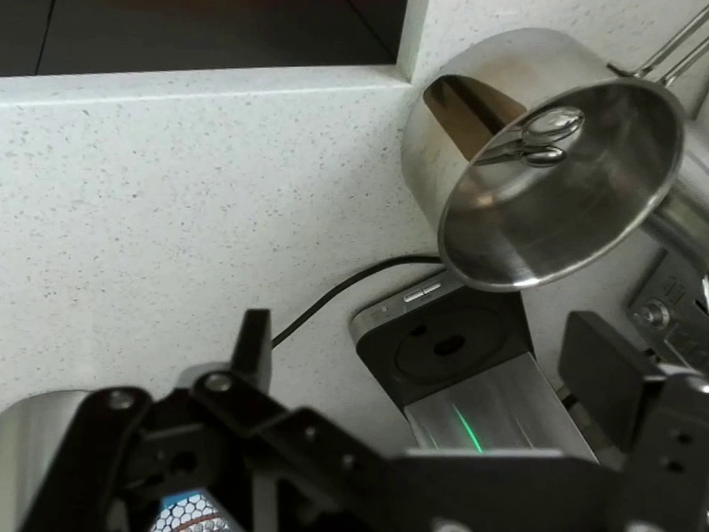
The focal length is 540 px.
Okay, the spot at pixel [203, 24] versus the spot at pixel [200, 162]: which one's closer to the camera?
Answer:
spot at pixel [200, 162]
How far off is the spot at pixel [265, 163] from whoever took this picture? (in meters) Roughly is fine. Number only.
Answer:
0.40
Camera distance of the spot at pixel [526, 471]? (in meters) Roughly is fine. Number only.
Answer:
0.09
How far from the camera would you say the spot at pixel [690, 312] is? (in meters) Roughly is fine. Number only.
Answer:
0.60
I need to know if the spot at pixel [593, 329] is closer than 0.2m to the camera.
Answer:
yes
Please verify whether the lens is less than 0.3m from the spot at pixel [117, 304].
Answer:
no
